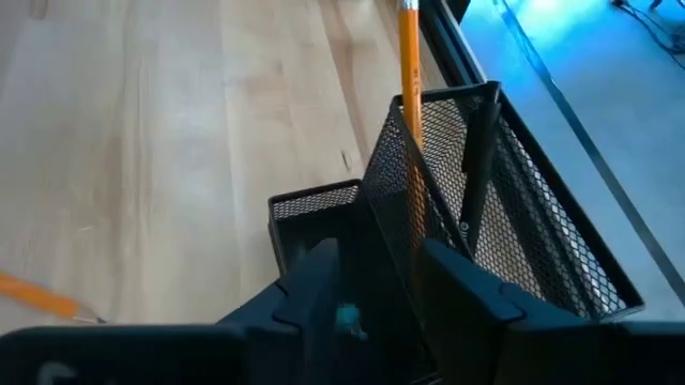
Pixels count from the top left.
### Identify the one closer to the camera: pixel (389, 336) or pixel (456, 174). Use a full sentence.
Of pixel (389, 336) and pixel (456, 174), the shallower in depth is pixel (456, 174).

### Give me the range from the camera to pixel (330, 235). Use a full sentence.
In camera coordinates, pixel (330, 235) has a depth of 21.2 cm.

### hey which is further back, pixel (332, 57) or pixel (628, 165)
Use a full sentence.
Given pixel (332, 57) and pixel (628, 165), the farther one from the lens is pixel (628, 165).

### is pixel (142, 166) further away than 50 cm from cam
nope

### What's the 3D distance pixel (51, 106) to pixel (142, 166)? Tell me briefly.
Straight-line distance, pixel (51, 106) to pixel (142, 166): 7.4 cm.

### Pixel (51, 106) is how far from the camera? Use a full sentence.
Pixel (51, 106) lies at roughly 22.0 cm from the camera.

